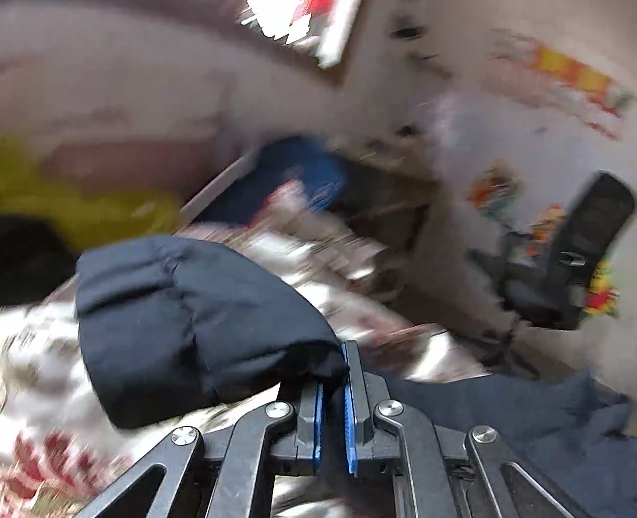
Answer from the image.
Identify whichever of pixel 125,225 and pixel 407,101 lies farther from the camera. pixel 407,101
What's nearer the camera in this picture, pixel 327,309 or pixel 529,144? pixel 327,309
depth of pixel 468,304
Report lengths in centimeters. 179 cm
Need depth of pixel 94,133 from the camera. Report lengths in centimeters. 45 cm
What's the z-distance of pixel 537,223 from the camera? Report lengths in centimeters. 147 cm
